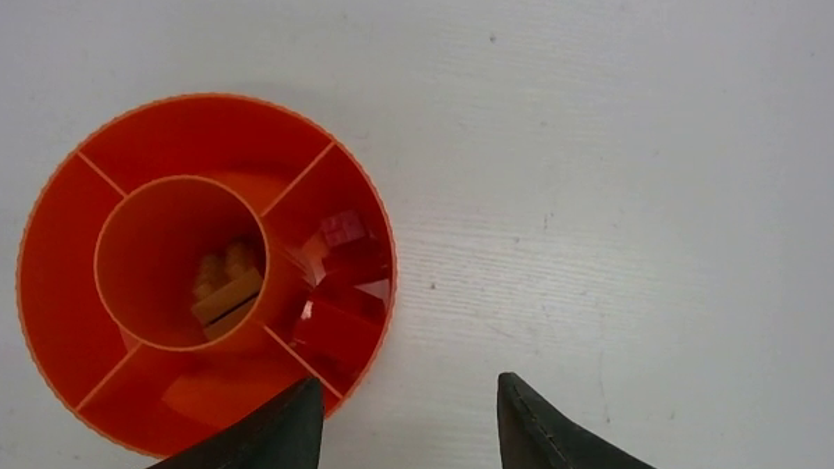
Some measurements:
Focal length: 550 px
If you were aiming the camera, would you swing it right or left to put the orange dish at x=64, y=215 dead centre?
Left.
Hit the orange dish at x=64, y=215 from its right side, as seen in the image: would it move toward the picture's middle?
No.
